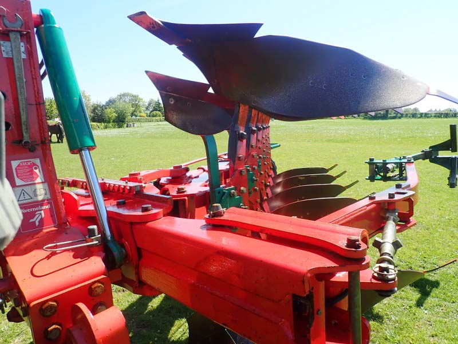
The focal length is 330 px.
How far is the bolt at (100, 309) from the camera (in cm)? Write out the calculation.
Endpoints: (92, 311), (105, 304)
Physical span: about 4.6 cm
Span in pixels = sqrt((105 - 92)^2 + (311 - 304)^2) = 15 px
Depth = focal length * physical span / span in pixels = 330 * 4.6 / 15 = 101.2 cm
